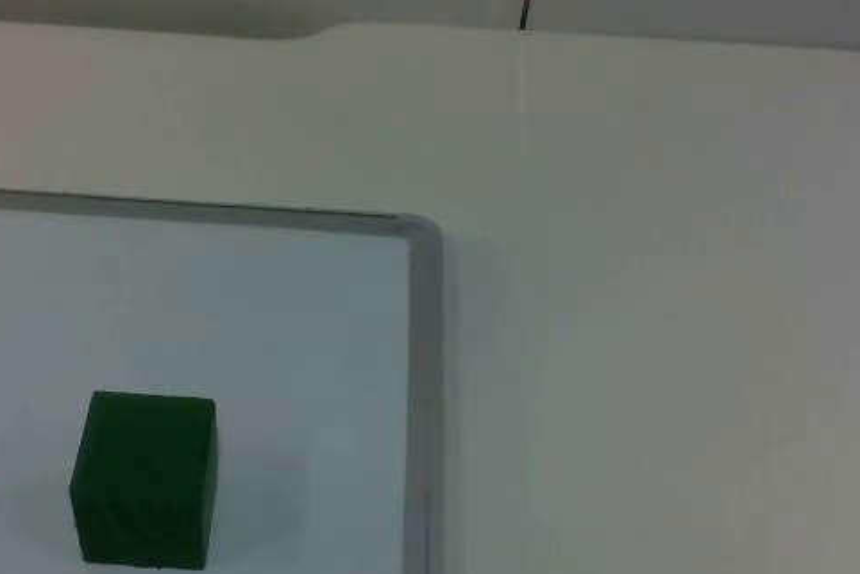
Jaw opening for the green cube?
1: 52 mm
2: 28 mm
1
